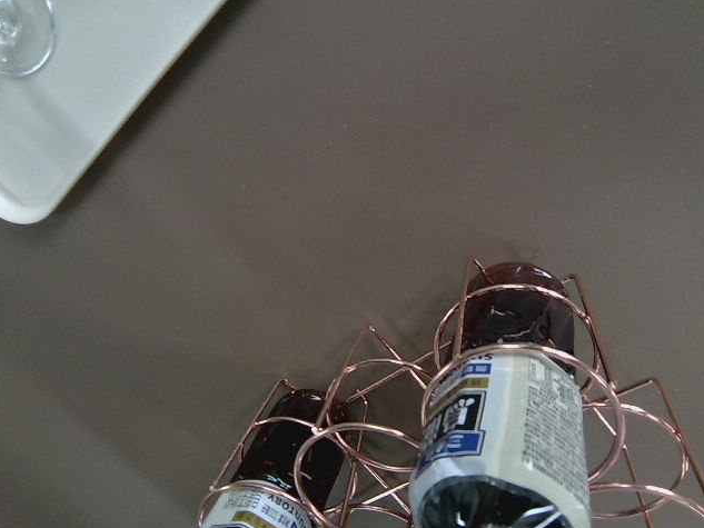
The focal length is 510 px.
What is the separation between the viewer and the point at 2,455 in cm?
47.4

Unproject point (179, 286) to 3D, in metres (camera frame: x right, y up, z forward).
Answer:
(-0.127, -0.016, 0.378)

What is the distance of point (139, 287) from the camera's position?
0.383 m

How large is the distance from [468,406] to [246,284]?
0.218 m

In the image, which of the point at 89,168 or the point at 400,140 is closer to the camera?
the point at 400,140

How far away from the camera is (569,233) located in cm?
32.6

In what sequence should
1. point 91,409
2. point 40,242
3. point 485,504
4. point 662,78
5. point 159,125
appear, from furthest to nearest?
point 91,409 → point 40,242 → point 159,125 → point 662,78 → point 485,504

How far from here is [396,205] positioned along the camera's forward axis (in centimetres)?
33.3

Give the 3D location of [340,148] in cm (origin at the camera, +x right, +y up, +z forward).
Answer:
(-0.7, 7.3, 32.3)

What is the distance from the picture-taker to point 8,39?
321mm

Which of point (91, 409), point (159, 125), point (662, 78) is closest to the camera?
point (662, 78)

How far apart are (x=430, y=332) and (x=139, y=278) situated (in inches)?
8.54

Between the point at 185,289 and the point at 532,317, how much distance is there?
249mm

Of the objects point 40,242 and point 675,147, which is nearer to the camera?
point 675,147

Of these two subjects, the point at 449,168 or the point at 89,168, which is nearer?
the point at 449,168

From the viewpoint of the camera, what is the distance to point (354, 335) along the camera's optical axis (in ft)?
1.232

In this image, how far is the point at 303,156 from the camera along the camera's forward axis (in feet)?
1.076

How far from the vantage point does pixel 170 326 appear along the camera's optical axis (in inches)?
15.49

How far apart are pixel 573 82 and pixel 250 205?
21.1cm

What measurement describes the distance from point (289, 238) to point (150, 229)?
0.100 metres

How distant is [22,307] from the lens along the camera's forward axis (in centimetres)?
40.4

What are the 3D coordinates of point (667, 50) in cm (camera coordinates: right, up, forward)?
(17.2, 11.6, 27.9)

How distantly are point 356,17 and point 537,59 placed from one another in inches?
4.14
